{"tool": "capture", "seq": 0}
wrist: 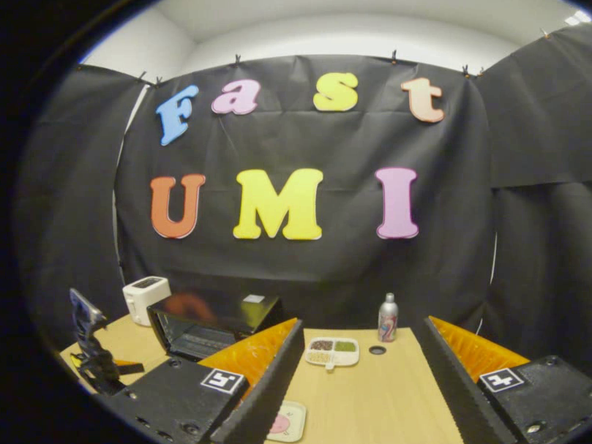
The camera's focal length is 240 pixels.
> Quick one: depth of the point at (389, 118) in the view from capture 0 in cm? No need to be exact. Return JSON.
{"answer_cm": 92}
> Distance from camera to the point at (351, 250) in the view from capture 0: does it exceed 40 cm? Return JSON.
{"answer": true}
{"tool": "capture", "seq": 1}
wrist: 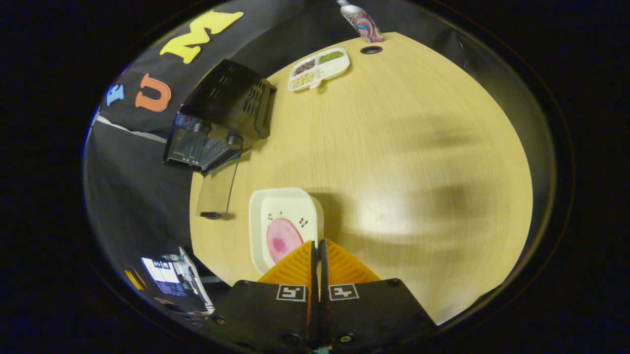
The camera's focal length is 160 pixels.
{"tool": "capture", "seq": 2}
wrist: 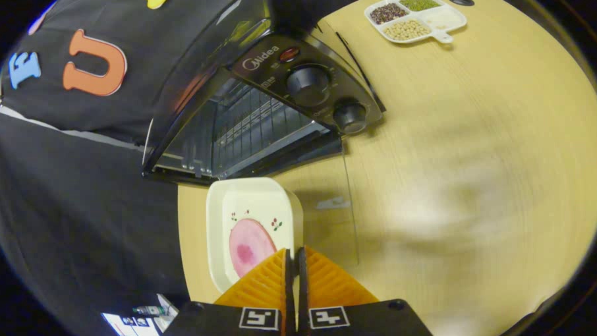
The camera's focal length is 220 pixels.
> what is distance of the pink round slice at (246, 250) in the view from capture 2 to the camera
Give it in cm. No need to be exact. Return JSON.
{"answer_cm": 19}
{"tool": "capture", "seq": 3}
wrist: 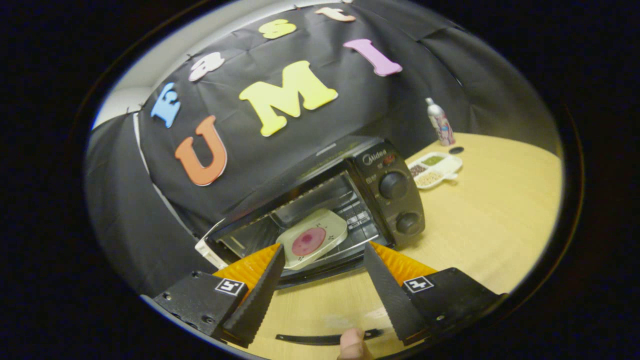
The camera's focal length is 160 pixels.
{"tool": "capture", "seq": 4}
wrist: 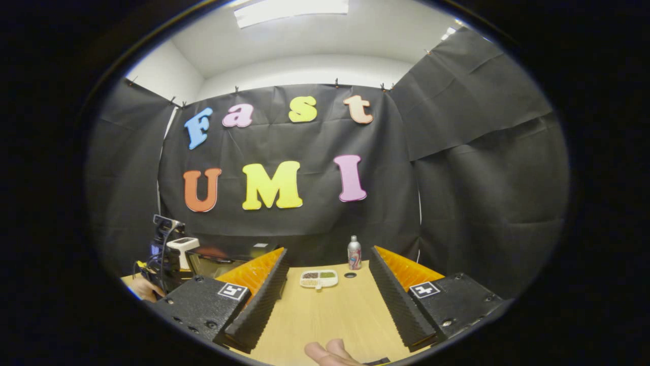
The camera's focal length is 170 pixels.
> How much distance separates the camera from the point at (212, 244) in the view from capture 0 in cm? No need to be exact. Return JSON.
{"answer_cm": 102}
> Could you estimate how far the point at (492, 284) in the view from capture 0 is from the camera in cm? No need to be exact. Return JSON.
{"answer_cm": 82}
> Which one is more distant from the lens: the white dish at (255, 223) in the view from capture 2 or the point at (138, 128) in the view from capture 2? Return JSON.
{"answer": "point at (138, 128) in the view from capture 2"}
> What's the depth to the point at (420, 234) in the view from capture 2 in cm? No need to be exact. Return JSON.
{"answer_cm": 19}
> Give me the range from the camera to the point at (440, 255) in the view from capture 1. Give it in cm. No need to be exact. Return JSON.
{"answer_cm": 7}
